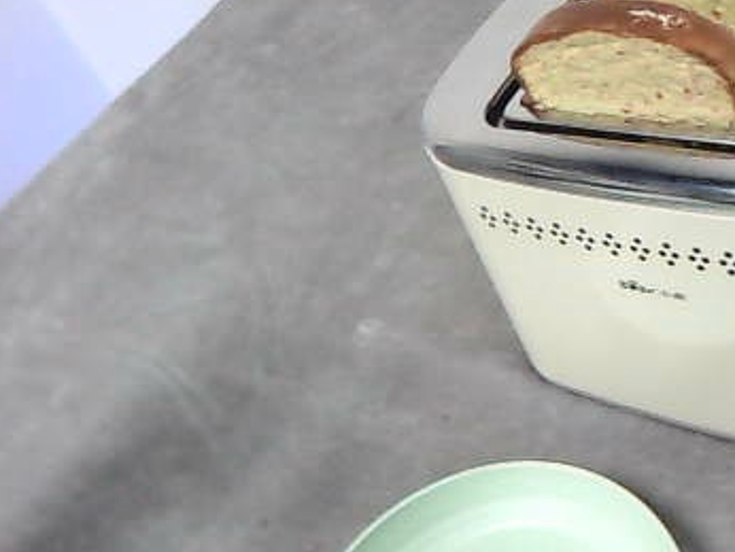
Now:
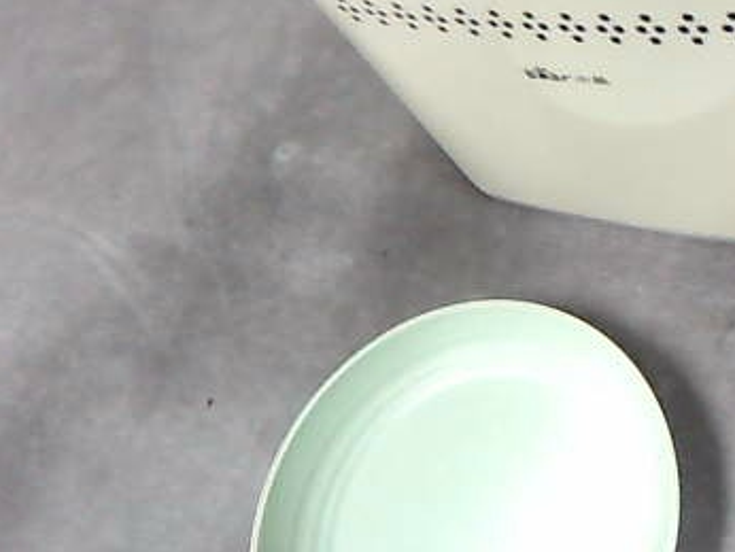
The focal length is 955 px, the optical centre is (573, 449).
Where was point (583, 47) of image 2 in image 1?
[672, 270]
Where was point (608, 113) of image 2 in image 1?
[678, 323]
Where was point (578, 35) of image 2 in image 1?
[672, 260]
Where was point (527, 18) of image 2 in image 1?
[636, 242]
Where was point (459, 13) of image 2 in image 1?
[581, 232]
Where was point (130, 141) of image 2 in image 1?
[226, 298]
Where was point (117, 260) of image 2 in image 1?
[195, 393]
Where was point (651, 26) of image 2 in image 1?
[731, 261]
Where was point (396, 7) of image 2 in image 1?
[529, 220]
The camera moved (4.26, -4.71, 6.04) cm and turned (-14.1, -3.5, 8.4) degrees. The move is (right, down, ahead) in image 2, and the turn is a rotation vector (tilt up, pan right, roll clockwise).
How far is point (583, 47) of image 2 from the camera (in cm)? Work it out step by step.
Same point in image 1: (672, 270)
Lens distortion: small
Without the rotation = (672, 270) rotated by (14.1, 3.5, -8.4) degrees = (694, -11)
Parallax in x = 694 - 583 = 111 px
Pixels from centre = 694 - 573 = 121 px
Depth = (focal length × move right - pixels from centre × move ahead) / parallax = (955 × 4.26 - 121 × 6.04) / 111 = (4068.3 - 730.84) / 111 = 3337.46 / 111 = 30.1 cm
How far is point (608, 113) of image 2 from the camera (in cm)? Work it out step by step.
Same point in image 1: (678, 323)
Lens distortion: small
Without the rotation = (678, 323) rotated by (14.1, 3.5, -8.4) degrees = (708, 49)
Parallax in x = 708 - 608 = 100 px
Pixels from centre = 708 - 573 = 135 px
Depth = (focal length × move right - pixels from centre × move ahead) / parallax = (955 × 4.26 - 135 × 6.04) / 100 = (4068.3 - 815.4) / 100 = 3252.9 / 100 = 32.5 cm
